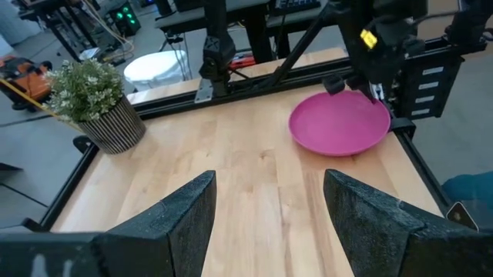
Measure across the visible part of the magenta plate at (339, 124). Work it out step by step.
Actual size ≈ 19.9 cm
Edges: (289, 123), (390, 123)
Size in the image = 390 - 289 = 101 px
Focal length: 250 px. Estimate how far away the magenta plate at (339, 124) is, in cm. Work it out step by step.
Depth = focal length · actual size / size in the image = 250 · 19.9 / 101 = 49.3 cm
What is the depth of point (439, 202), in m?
0.37
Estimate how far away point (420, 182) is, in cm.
40.1
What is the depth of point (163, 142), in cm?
65.0
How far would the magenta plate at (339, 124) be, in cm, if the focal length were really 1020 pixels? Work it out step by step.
Depth = focal length · actual size / size in the image = 1020 · 19.9 / 101 = 201.0 cm
